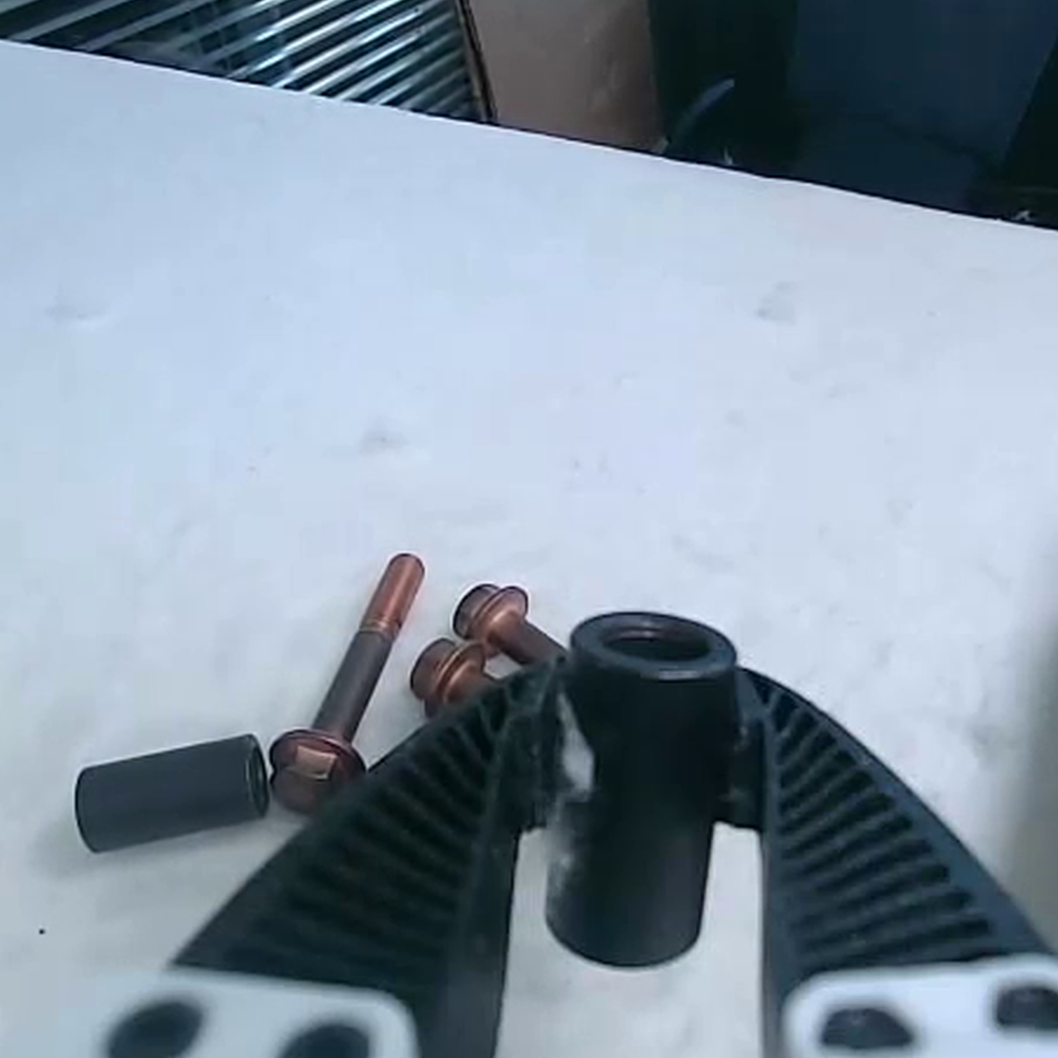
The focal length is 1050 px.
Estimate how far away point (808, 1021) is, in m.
0.074
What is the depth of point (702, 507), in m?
0.299
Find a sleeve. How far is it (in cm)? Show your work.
Location: (648, 768)
Opposite edges: (634, 966), (658, 615)
Span in the image = √((658 - 634)² + (966 - 615)²) = 352 px
True span ≈ 4.4 cm
Distance = focal length × true span / span in the image = 1050 × 4.4 / 352 = 13.1 cm
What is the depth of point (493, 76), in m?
1.452
